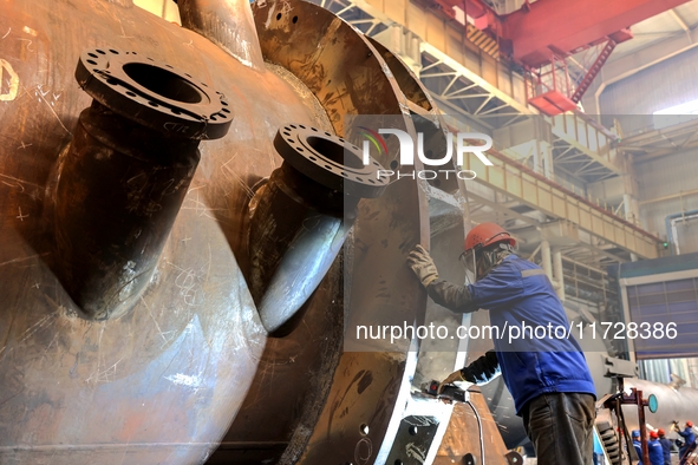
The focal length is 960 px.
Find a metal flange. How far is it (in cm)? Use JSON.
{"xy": [154, 93], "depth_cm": 360.1}
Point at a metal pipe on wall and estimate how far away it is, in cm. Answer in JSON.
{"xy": [126, 175], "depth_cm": 363.1}
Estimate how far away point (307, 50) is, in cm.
538.1
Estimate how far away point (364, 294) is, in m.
4.71
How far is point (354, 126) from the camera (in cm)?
502.6
